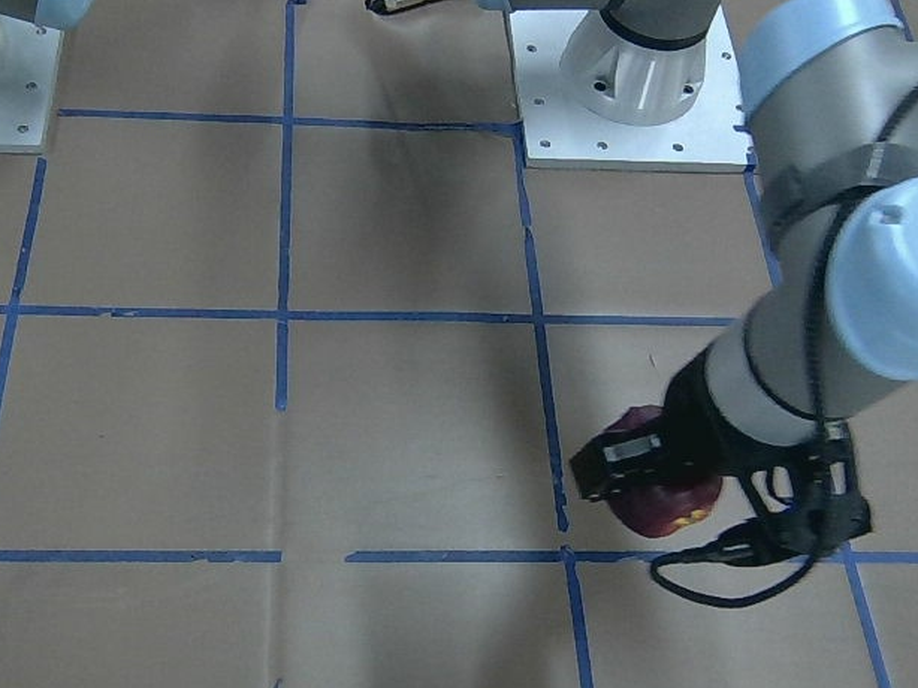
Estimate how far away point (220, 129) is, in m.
1.085
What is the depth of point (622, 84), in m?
1.066
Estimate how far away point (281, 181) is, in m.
1.045
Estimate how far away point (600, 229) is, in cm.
103.8
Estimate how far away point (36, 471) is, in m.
0.880
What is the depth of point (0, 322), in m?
0.951
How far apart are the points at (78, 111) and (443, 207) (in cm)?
39.5
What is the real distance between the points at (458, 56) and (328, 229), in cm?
28.6
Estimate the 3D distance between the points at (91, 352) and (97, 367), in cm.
1.6
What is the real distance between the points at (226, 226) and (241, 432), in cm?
22.8
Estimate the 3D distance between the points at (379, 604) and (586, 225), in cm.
45.0
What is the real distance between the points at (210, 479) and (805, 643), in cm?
50.4
